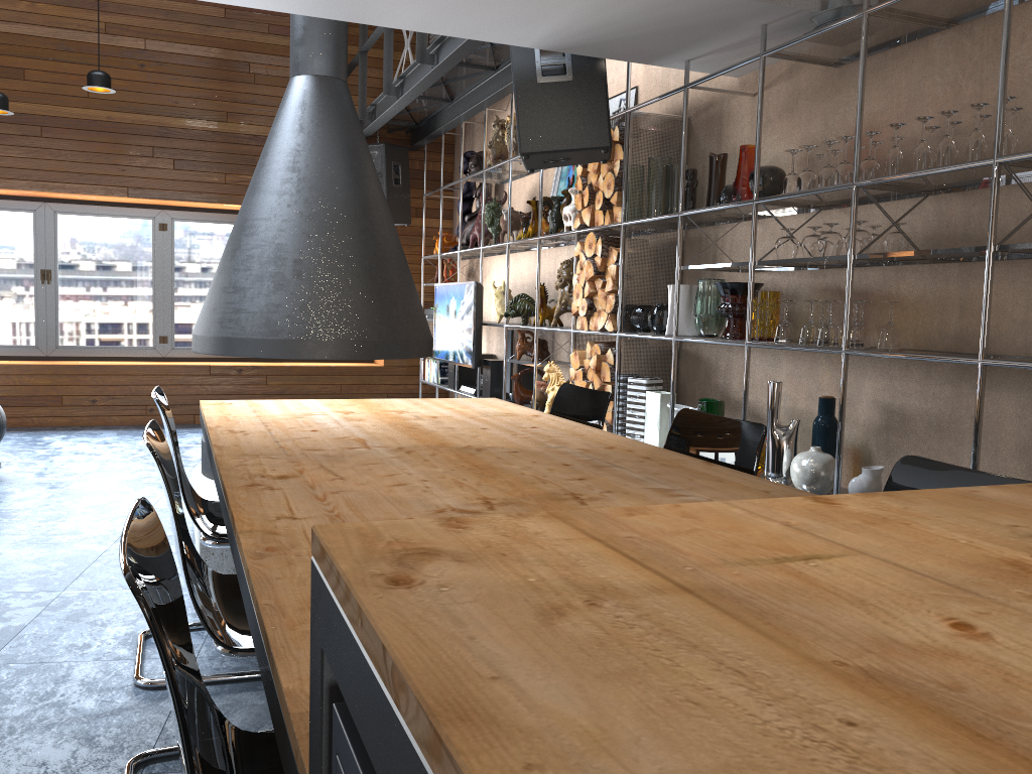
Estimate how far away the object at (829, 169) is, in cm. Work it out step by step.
Endpoints: (827, 139), (828, 186)
True size ≈ 17.2 cm
Apparent size = √((828 − 827)² + (186 − 139)²) = 47 px
Focal length ≈ 890 px
Depth = focal length × true size / apparent size = 890 × 17.2 / 47 = 325.7 cm
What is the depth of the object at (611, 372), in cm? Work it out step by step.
Endpoints: (602, 361), (659, 377)
True size ≈ 31.9 cm
Apparent size = √((659 − 602)² + (377 − 361)²) = 59 px
Depth = focal length × true size / apparent size = 890 × 31.9 / 59 = 481.2 cm
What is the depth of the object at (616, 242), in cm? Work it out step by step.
Endpoints: (595, 246), (644, 248)
True size ≈ 26.7 cm
Apparent size = √((644 − 595)² + (248 − 246)²) = 49 px
Depth = focal length × true size / apparent size = 890 × 26.7 / 49 = 485.0 cm
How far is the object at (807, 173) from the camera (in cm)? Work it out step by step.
Endpoints: (808, 145), (809, 189)
True size ≈ 17.0 cm
Apparent size = √((809 − 808)² + (189 − 145)²) = 44 px
Depth = focal length × true size / apparent size = 890 × 17.0 / 44 = 343.9 cm
